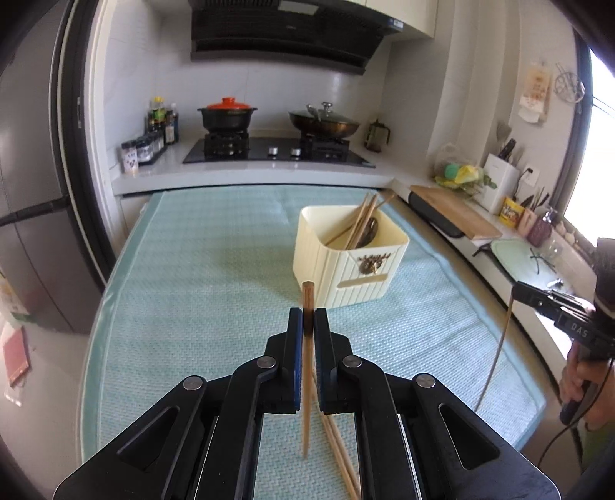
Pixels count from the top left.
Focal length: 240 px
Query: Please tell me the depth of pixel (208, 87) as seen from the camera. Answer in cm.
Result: 90.1 centimetres
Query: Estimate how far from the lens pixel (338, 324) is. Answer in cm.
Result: 36.9 centimetres
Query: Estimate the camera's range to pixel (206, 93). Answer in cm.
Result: 92.1 centimetres
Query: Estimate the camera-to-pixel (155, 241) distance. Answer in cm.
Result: 46.4 centimetres
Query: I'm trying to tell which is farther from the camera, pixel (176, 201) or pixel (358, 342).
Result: pixel (176, 201)
